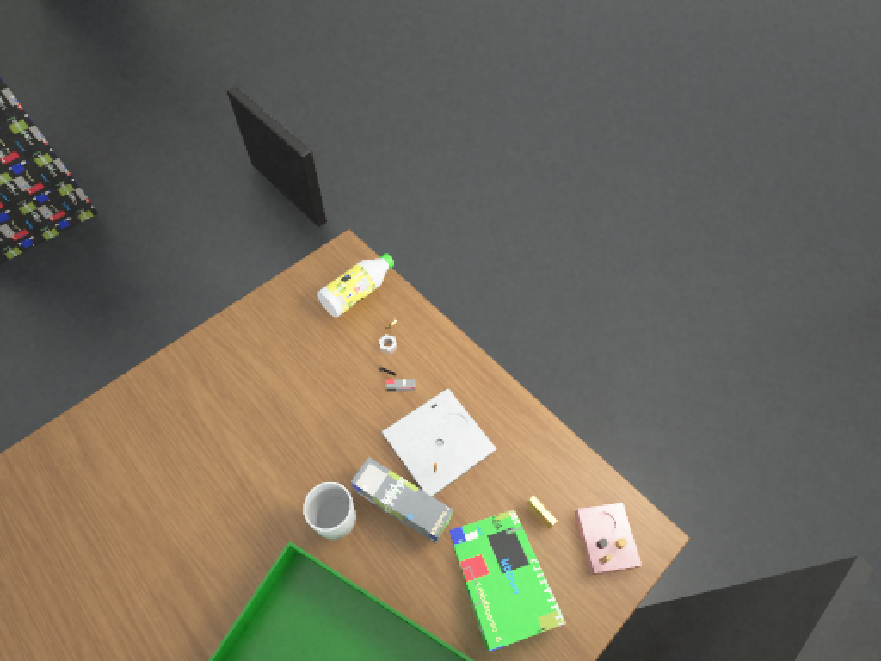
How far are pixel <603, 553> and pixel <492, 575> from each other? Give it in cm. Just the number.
18
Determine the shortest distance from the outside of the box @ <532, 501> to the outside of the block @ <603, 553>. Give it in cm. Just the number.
4
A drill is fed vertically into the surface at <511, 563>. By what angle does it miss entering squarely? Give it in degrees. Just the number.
17
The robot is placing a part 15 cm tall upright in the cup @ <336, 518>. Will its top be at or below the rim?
No
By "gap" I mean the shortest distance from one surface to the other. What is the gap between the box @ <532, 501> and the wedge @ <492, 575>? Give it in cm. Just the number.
2
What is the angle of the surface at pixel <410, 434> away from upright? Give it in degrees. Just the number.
90
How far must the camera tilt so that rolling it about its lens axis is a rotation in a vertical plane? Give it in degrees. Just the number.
59
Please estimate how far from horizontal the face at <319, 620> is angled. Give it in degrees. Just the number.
0
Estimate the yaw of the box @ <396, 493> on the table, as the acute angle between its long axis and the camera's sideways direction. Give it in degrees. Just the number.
31
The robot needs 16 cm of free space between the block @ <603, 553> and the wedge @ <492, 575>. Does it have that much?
No
